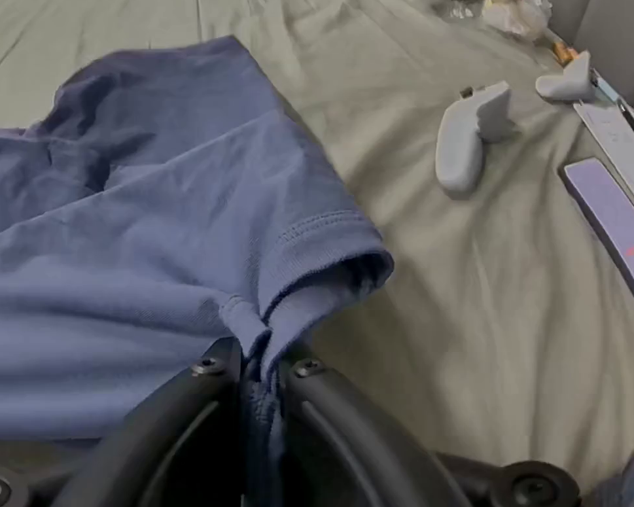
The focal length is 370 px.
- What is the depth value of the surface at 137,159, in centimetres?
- 21.8 centimetres.
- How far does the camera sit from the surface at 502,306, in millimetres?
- 225 millimetres.
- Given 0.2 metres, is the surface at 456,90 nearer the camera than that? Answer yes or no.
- No.
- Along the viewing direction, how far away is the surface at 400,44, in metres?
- 0.385 metres.
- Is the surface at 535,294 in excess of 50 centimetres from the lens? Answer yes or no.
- No.
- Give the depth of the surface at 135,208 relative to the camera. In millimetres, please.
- 179 millimetres.
